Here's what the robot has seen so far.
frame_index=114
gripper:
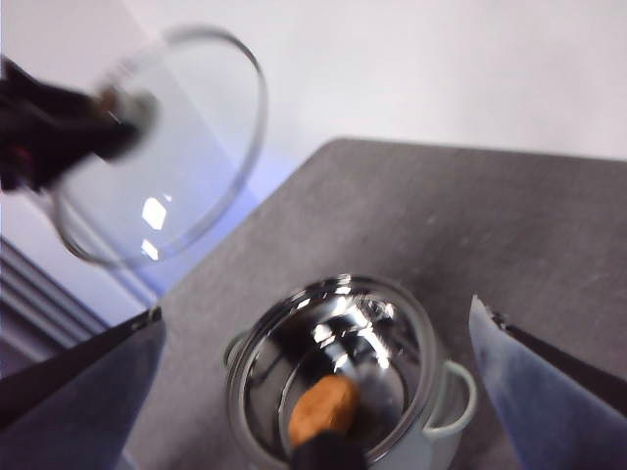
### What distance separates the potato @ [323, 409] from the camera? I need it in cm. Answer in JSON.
{"estimate_cm": 46.1}

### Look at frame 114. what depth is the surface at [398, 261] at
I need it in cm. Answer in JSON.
{"estimate_cm": 71.3}

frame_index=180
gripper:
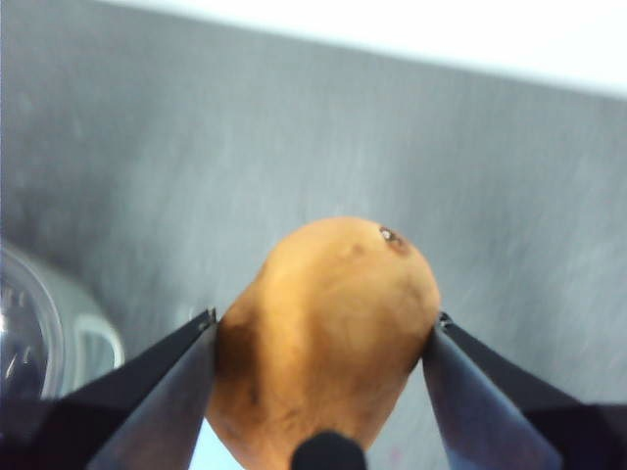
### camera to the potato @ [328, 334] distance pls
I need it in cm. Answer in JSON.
{"estimate_cm": 10.0}

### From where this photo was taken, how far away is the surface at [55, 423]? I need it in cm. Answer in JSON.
{"estimate_cm": 5.8}

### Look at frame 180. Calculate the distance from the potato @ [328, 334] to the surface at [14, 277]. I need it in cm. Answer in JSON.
{"estimate_cm": 34.3}

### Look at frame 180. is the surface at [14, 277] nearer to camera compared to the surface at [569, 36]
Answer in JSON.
{"estimate": true}

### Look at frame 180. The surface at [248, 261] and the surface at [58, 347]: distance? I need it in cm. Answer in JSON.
{"estimate_cm": 21.7}

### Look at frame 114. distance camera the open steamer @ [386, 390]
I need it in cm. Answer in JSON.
{"estimate_cm": 52.8}

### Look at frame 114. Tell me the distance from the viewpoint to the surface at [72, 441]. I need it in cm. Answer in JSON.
{"estimate_cm": 8.7}

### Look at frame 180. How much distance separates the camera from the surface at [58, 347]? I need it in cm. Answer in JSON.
{"estimate_cm": 31.1}

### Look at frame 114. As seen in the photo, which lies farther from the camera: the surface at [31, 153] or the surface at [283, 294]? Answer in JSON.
{"estimate": "surface at [283, 294]"}

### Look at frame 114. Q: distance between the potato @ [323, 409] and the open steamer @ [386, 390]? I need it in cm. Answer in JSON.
{"estimate_cm": 10.1}

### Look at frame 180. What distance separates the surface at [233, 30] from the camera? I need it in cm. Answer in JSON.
{"estimate_cm": 61.7}

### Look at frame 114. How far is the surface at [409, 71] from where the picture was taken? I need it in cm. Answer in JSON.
{"estimate_cm": 82.3}

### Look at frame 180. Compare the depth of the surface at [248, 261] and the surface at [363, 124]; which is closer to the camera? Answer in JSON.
{"estimate": "surface at [248, 261]"}

